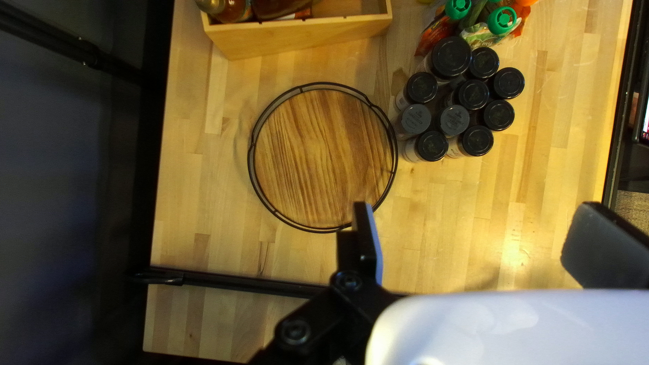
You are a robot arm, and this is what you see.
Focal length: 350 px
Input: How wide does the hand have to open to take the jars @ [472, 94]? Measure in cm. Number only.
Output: 5.0
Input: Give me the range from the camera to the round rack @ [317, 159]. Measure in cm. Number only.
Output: 58.6
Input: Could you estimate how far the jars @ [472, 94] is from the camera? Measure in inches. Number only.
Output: 19.5
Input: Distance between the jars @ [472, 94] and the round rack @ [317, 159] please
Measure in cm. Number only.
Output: 24.9
